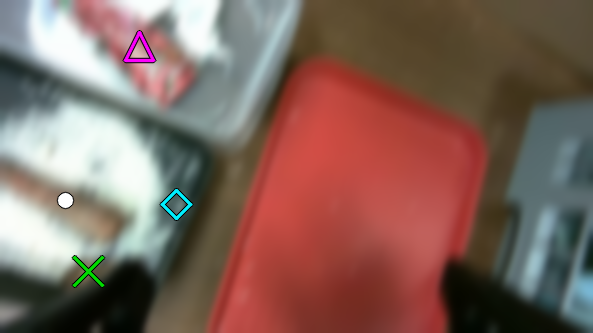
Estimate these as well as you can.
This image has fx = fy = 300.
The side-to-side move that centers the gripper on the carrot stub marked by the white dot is 203 mm to the left.
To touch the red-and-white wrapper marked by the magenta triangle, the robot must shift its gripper 150 mm to the left, 50 mm up and 234 mm forward.
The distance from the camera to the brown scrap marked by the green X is 281 mm.
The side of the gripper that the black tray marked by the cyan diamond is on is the left.
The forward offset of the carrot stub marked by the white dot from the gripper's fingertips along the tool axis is 150 mm.
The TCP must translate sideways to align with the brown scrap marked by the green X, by 197 mm to the left.
